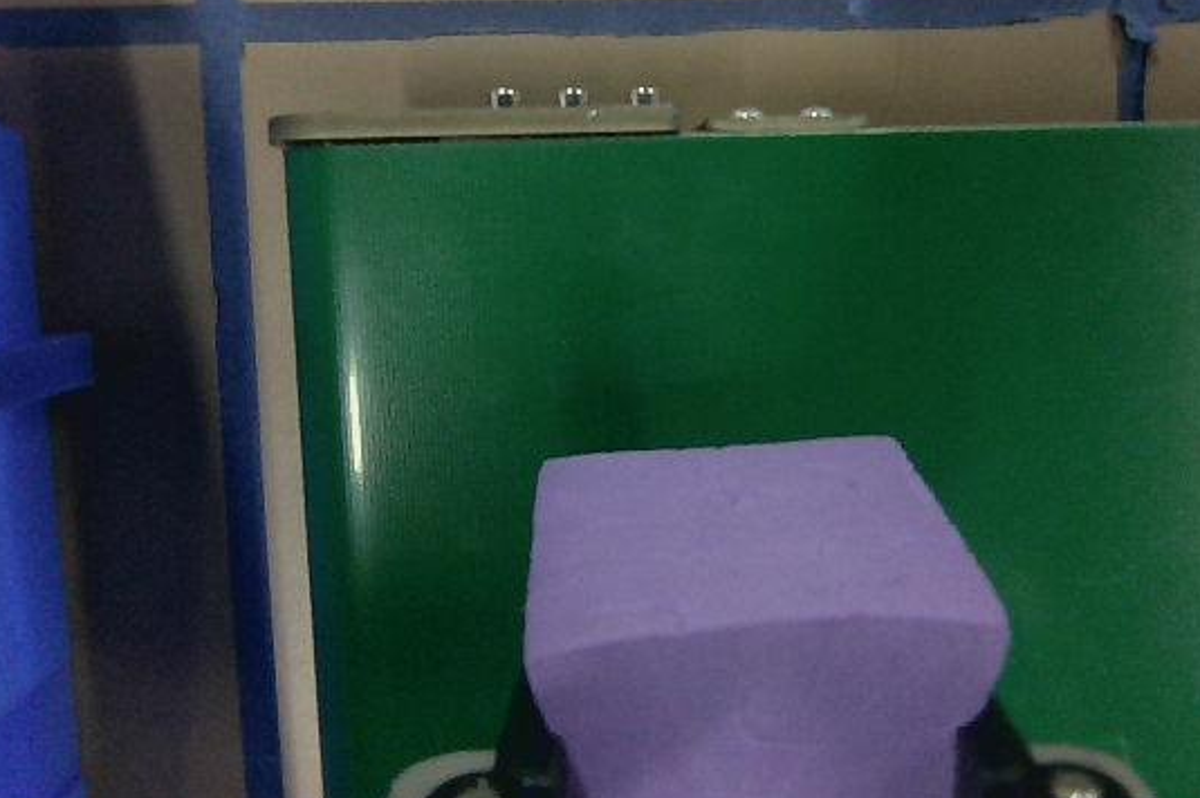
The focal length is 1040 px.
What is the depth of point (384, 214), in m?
0.204
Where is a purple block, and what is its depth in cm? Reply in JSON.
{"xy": [768, 631], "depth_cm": 12.8}
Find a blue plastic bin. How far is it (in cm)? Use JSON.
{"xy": [10, 769], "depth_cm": 22.9}
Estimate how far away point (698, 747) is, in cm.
13.2
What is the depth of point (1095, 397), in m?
0.217
